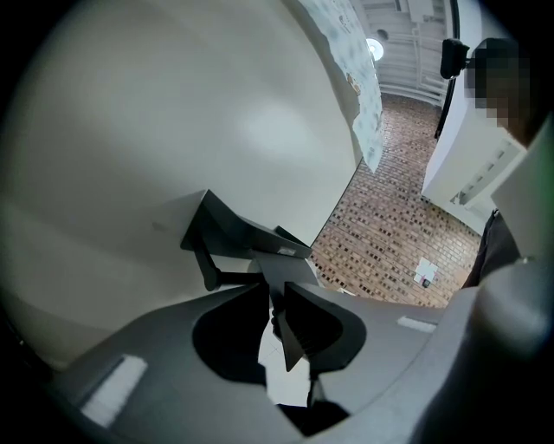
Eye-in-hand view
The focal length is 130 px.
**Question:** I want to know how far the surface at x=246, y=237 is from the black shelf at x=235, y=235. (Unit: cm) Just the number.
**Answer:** 1.1

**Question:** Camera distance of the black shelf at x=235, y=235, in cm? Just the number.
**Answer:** 11.6

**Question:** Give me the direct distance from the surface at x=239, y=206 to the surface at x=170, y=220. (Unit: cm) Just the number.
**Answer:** 10.4

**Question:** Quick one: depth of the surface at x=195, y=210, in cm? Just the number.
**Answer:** 16.3

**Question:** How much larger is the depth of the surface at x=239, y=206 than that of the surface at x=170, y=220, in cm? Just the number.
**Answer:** 6.3

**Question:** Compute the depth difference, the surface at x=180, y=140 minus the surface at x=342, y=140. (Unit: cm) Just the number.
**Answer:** -20.2

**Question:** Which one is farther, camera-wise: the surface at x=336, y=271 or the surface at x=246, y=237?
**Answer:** surface at x=336, y=271

